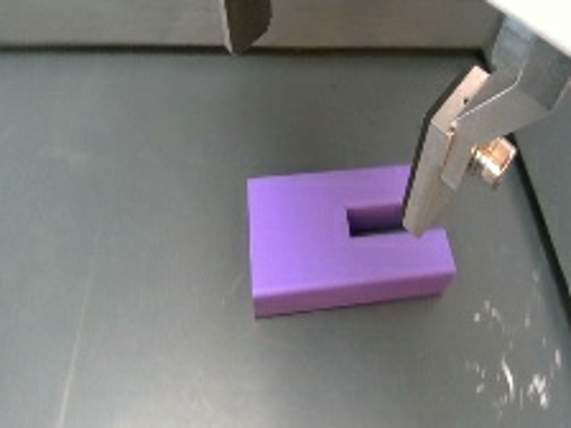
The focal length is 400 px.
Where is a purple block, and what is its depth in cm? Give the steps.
Pixel: (319, 238)
Edge pixels: (251, 247), (441, 231)
Apparent size = √((441 − 251)² + (247 − 231)²) = 191 px
Real size ≈ 9.7 cm
Depth = focal length × real size / apparent size = 400 × 9.7 / 191 = 20.3 cm
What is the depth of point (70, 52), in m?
0.275
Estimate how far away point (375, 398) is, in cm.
18.5
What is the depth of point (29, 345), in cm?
18.6
